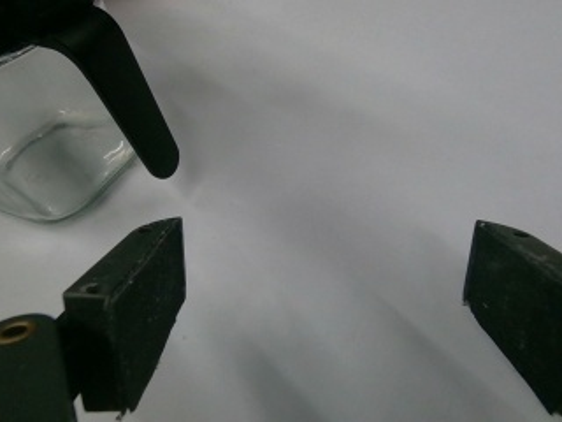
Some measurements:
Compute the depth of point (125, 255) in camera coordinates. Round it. 7 centimeters
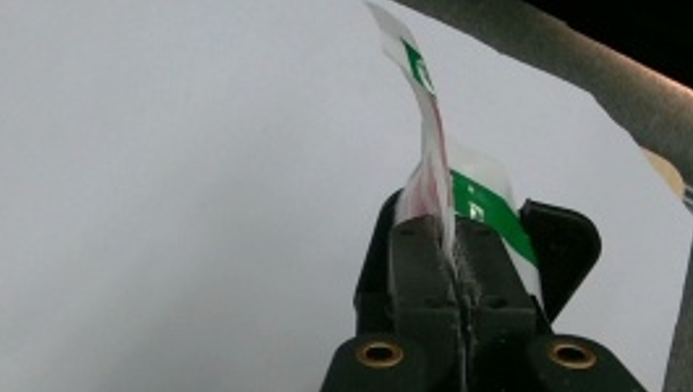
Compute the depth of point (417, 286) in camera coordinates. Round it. 9 centimeters
